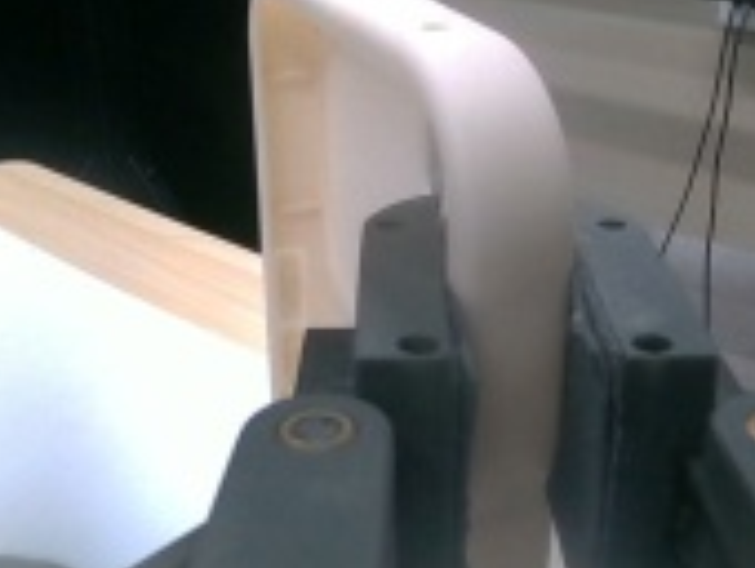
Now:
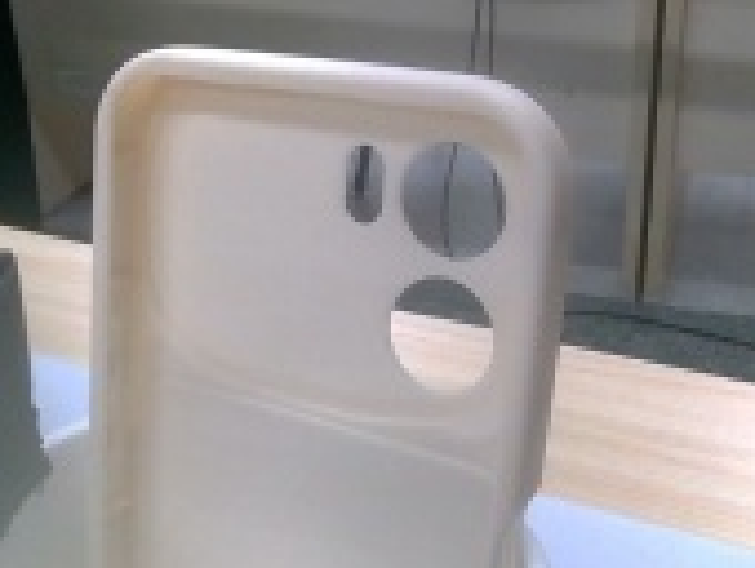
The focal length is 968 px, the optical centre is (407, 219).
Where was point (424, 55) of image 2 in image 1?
[651, 138]
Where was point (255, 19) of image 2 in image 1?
hidden
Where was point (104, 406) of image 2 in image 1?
hidden
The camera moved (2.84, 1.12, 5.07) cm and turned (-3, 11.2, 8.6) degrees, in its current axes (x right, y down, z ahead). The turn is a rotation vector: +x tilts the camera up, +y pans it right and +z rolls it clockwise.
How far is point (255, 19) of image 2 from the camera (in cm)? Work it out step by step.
Match in image 1: hidden, so can't triangulate
Estimated depth ≈ 153.8 cm
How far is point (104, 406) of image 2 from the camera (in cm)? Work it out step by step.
Match in image 1: hidden, so can't triangulate
Estimated depth ≈ 16.9 cm
